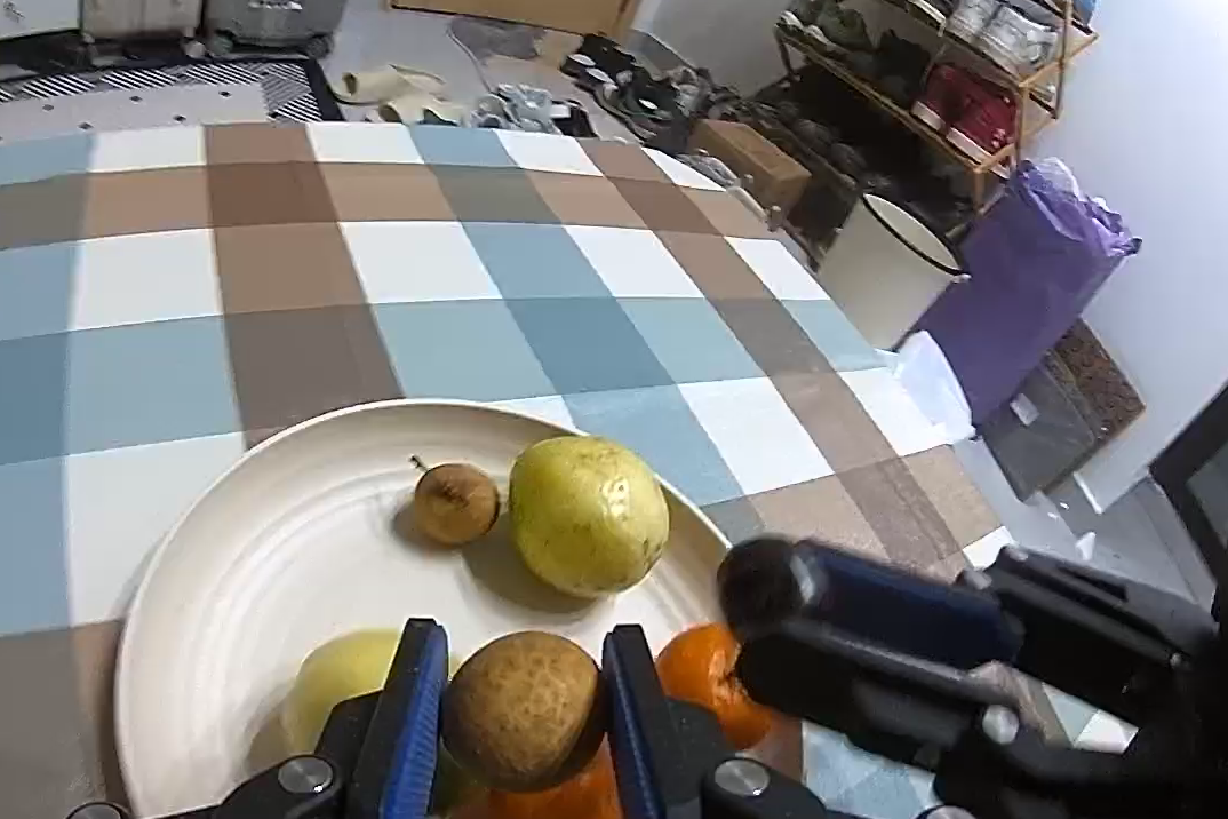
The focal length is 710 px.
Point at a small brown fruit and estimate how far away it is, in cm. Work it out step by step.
Location: (455, 506)
Edges: (413, 505), (500, 505)
Apparent size = 500 − 413 = 87 px
Physical size ≈ 2.7 cm
Distance from the camera = focal length × physical size / apparent size = 710 × 2.7 / 87 = 22.0 cm
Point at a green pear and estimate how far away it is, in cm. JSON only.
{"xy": [590, 517], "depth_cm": 19.9}
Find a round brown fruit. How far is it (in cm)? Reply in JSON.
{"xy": [521, 712], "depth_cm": 10.6}
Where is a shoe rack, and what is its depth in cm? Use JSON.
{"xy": [941, 44], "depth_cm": 115.9}
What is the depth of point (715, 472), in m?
0.30
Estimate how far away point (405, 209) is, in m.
0.35
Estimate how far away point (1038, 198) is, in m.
0.99
